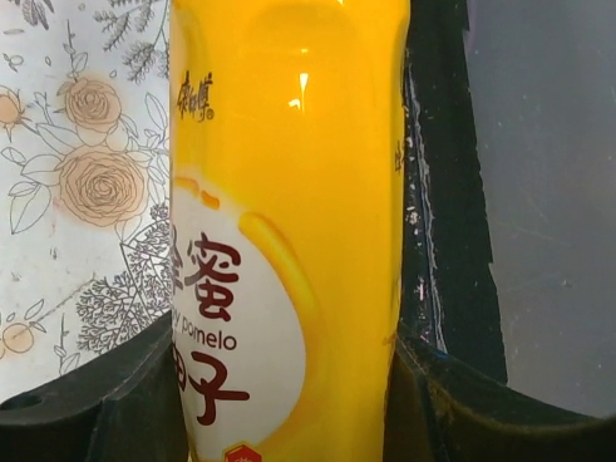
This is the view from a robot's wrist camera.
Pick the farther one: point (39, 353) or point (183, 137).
point (39, 353)

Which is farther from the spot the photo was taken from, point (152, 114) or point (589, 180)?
point (589, 180)

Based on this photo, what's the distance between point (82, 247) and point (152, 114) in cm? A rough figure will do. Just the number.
8

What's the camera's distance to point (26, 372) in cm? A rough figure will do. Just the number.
20

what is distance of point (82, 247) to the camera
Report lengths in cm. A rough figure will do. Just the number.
22

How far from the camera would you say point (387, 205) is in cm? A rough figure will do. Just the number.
8

